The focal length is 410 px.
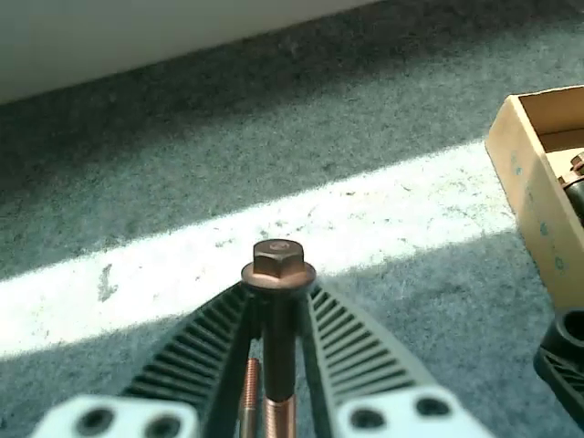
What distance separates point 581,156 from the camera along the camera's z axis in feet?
0.954

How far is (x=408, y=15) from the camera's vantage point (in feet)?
1.331

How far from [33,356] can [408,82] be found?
35.9 cm

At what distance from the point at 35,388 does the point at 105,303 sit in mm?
66

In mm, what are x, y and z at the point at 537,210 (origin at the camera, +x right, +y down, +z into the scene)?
(156, -5, 262)

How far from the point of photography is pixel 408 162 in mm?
323

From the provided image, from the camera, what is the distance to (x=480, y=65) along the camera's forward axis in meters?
0.365

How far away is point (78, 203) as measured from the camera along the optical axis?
335mm

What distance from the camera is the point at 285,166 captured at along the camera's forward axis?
33.3 cm

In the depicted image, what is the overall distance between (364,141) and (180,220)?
0.527 feet

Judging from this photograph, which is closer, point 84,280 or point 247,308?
point 247,308

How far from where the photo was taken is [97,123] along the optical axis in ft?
1.233

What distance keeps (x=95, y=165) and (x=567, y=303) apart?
361 millimetres

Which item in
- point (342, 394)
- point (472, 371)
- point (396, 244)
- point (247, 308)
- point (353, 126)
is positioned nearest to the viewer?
point (342, 394)

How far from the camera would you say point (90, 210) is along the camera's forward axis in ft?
1.084

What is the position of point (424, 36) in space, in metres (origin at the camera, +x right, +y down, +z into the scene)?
(0.125, -0.171, 0.389)

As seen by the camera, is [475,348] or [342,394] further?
[475,348]
